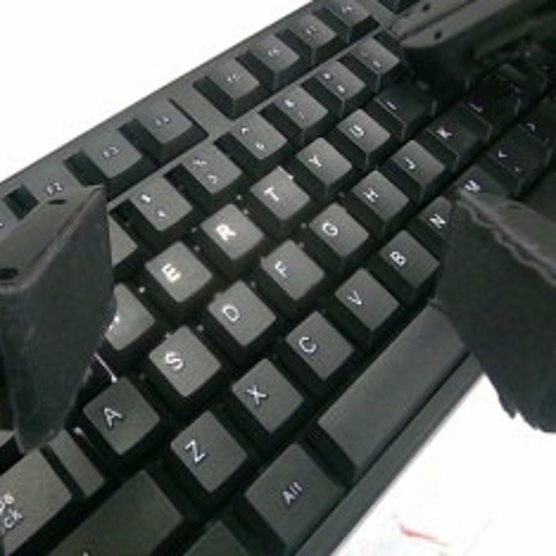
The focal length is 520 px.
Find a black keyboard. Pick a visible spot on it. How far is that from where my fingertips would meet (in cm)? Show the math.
Where the fingertips would meet: at (265, 248), depth ≈ 10.8 cm
Black keyboard: at (286, 371), depth ≈ 13.1 cm
Forward = object depth − fingertip depth = 13.1 − 10.8 = 2.3 cm
Right of the fingertips ≈ 0.6 cm
Down from the fingertips ≈ 3.0 cm
Total distance = √(forward² + right² + down²) = √(2.3² + 0.6² + 3.0²) = 3.8 cm
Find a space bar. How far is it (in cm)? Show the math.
Position in the image: (383, 397)
Edges: (363, 370), (412, 415)
Size in pixels = √((412 − 363)² + (415 − 370)²) = 67 px
Real size ≈ 1.6 cm
Distance = focal length × real size / size in pixels = 520 × 1.6 / 67 = 12.4 cm
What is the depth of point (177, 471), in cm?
11.6
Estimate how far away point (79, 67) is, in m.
0.188
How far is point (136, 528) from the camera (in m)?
0.109
